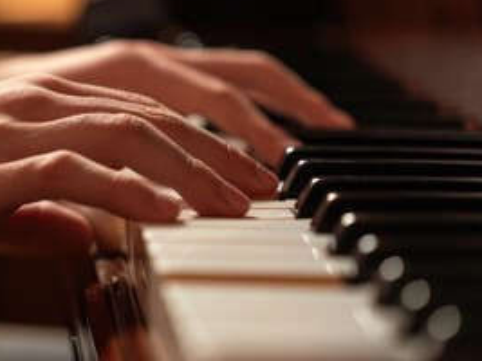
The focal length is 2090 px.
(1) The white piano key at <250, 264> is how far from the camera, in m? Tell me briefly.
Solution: Looks like 0.673 m.
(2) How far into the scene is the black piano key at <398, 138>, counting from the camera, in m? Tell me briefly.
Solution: About 0.860 m.
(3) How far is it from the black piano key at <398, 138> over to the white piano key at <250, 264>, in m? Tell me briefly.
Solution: Roughly 0.206 m in a straight line.
